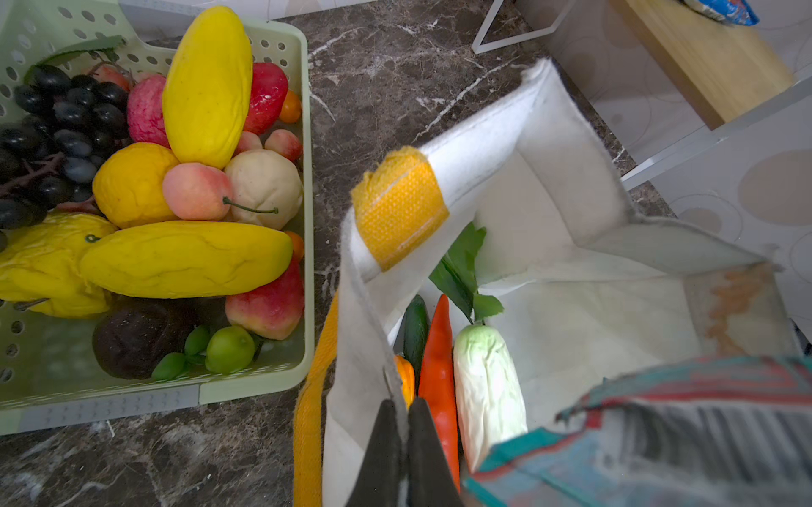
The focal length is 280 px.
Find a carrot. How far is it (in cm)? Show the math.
Location: (435, 388)
Endpoints: (418, 394), (454, 392)
Span in the image = sqrt((454 - 418)^2 + (394 - 392)^2) = 36 px
Real span: about 2.9 cm
Depth = focal length * real span / span in the image = 280 * 2.9 / 36 = 22.6 cm
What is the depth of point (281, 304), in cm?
22.0
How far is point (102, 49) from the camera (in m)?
0.247
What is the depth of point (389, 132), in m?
0.363
